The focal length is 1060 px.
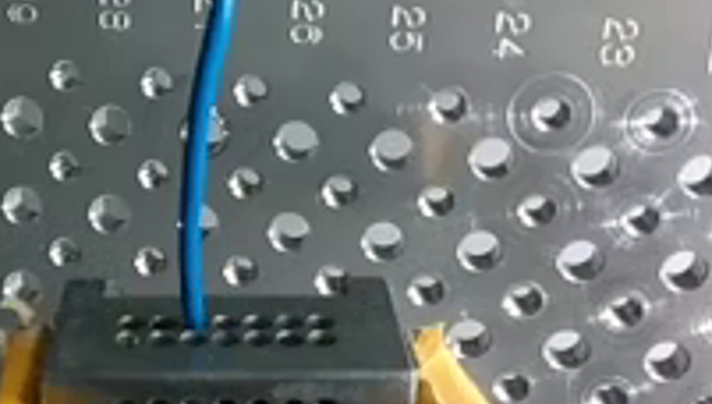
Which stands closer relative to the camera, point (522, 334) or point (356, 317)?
point (356, 317)

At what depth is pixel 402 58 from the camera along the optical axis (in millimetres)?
218

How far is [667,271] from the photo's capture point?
0.23 m

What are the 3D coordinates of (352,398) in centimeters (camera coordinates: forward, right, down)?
(12.3, 0.0, 2.3)

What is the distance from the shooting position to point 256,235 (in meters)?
0.23

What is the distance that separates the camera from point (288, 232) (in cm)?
22.9

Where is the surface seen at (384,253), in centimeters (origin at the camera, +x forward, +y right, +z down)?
(23.1, 0.6, 1.1)

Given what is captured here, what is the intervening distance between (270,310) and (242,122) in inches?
3.76

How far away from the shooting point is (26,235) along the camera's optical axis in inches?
9.10

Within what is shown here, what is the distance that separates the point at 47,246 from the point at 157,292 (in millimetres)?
27

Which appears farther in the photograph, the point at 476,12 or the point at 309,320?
the point at 476,12

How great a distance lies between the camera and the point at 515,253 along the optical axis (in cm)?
22.9

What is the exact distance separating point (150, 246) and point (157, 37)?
0.05 meters

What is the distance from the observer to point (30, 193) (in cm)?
22.8

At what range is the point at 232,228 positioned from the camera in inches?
9.02

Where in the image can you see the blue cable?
[214,65]

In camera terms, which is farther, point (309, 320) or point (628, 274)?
point (628, 274)

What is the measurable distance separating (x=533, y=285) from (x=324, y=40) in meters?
0.07
